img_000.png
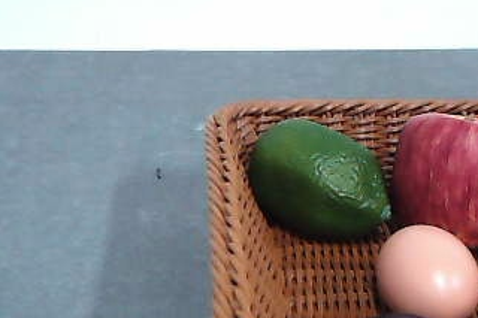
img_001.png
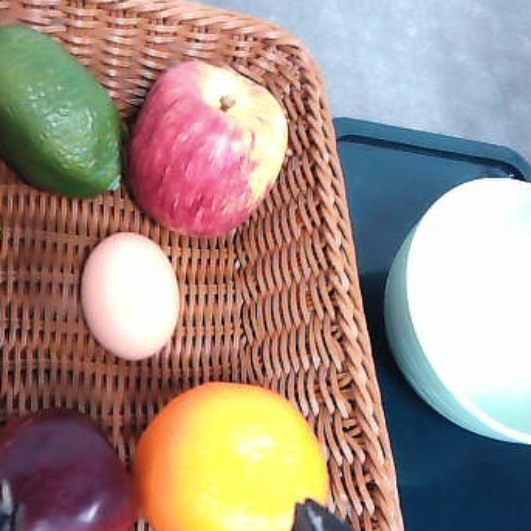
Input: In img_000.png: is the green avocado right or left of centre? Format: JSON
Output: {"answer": "right"}
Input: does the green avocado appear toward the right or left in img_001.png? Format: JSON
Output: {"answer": "left"}
